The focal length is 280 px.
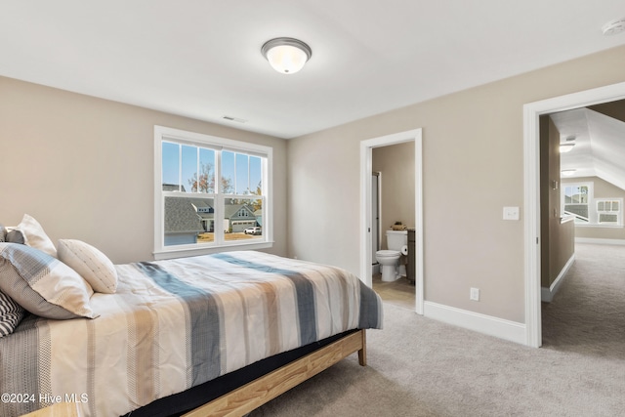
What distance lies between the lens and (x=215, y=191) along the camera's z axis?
4156mm

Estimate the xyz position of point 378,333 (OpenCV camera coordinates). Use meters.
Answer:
(0.65, 1.24, 2.82)

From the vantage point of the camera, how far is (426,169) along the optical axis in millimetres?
3289

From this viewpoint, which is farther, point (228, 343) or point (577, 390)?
point (577, 390)

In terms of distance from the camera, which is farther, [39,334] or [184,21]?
[184,21]

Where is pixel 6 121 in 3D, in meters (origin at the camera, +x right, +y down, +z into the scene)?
(-2.85, -0.81, 2.65)

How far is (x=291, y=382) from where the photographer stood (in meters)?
1.77

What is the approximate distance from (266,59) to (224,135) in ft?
6.70

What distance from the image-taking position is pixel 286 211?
196 inches

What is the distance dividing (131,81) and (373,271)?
178 inches

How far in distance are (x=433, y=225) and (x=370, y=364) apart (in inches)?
67.3

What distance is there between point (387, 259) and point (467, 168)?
2.23 meters

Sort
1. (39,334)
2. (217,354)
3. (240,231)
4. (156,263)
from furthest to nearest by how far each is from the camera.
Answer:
(240,231) → (156,263) → (217,354) → (39,334)

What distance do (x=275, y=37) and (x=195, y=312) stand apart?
1.91 metres

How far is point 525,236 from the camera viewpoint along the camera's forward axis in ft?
8.54

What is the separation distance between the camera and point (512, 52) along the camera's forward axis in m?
2.28

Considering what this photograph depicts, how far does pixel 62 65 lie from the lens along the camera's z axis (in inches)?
96.4

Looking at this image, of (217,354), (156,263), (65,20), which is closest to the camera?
(217,354)

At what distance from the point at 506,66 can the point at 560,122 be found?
93.4 inches

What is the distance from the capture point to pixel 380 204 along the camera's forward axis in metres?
5.51

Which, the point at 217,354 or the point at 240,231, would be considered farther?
the point at 240,231

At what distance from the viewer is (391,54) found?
2.31 m

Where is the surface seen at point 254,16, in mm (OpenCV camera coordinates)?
(-377, -1247, 1842)
